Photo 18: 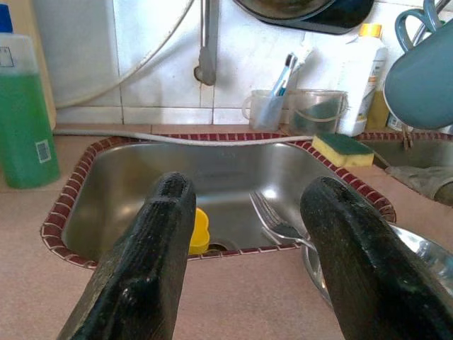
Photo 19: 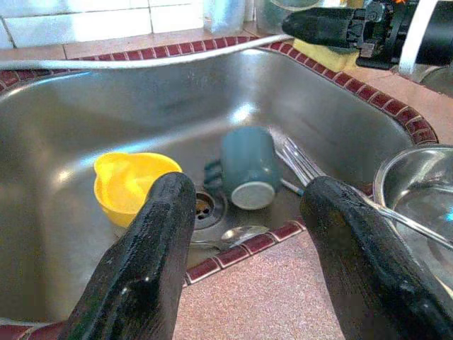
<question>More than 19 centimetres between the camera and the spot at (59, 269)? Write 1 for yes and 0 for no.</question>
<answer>1</answer>
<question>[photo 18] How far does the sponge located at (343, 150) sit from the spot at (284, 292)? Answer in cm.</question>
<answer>About 32.7 centimetres.</answer>
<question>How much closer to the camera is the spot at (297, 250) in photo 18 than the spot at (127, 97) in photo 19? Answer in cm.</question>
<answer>12.5 centimetres.</answer>
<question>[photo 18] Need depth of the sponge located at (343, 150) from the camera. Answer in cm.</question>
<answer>About 49.2 centimetres.</answer>
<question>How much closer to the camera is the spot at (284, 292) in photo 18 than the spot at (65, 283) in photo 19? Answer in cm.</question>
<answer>5.7 centimetres.</answer>
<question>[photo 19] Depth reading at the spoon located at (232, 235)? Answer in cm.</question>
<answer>About 35.9 centimetres.</answer>
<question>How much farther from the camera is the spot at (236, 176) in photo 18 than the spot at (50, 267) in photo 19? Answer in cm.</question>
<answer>32.0 centimetres.</answer>
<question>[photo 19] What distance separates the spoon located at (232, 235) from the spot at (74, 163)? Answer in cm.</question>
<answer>About 24.7 centimetres.</answer>
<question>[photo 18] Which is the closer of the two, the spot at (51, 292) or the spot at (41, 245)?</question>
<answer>The spot at (51, 292).</answer>
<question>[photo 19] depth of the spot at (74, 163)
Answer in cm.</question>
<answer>About 40.3 centimetres.</answer>
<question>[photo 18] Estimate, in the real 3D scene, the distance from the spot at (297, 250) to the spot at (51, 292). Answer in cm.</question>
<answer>About 21.8 centimetres.</answer>
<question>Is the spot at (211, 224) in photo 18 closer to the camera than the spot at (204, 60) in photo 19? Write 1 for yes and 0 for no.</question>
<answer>0</answer>
